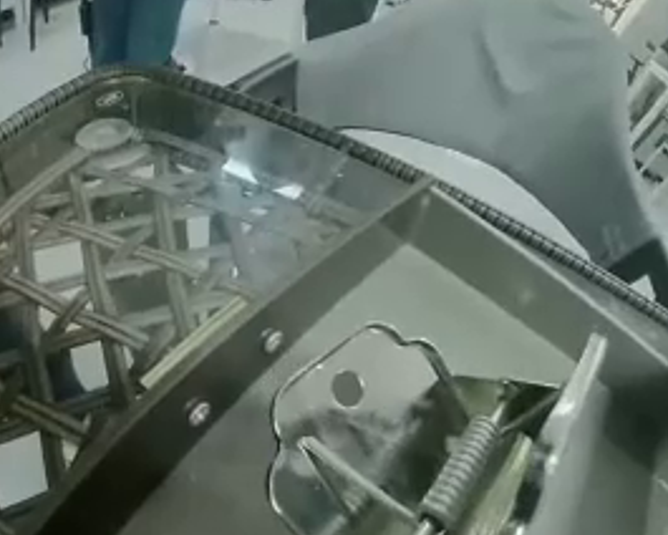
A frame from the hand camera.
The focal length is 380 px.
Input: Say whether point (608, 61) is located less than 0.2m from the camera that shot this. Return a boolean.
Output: False
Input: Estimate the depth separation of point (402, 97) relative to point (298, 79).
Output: by 0.082m
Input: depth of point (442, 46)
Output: Roughly 0.501m.
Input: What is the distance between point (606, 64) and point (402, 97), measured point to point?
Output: My estimate is 0.288m.
